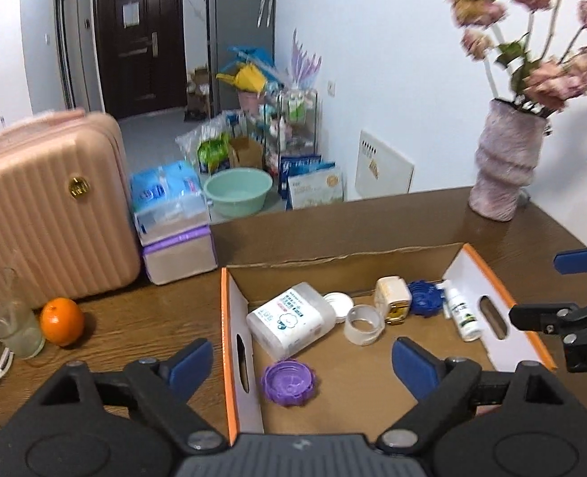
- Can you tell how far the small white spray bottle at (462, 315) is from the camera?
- 371 mm
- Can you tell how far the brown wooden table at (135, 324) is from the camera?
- 390 mm
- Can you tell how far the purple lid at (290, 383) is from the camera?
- 314 mm
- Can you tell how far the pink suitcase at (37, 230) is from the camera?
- 324 mm
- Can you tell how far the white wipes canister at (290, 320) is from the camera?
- 348 mm
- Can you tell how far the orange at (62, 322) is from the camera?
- 335 mm
